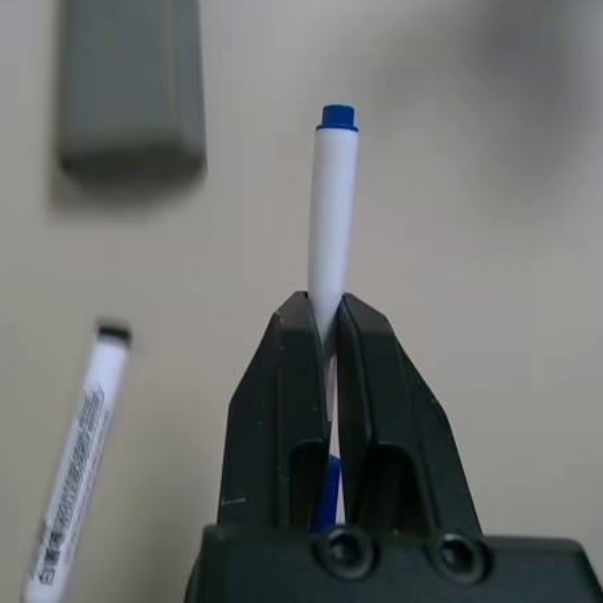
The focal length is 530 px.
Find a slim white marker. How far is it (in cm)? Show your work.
Location: (86, 435)
Edge pixels: (60, 461), (95, 471)
Apparent size = sqrt((95 - 60)**2 + (471 - 461)**2) = 36 px
True size ~ 1.3 cm
Depth = focal length * true size / apparent size = 530 * 1.3 / 36 = 19.1 cm
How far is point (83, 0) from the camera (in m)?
0.24
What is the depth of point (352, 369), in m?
0.10
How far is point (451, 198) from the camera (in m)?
0.25
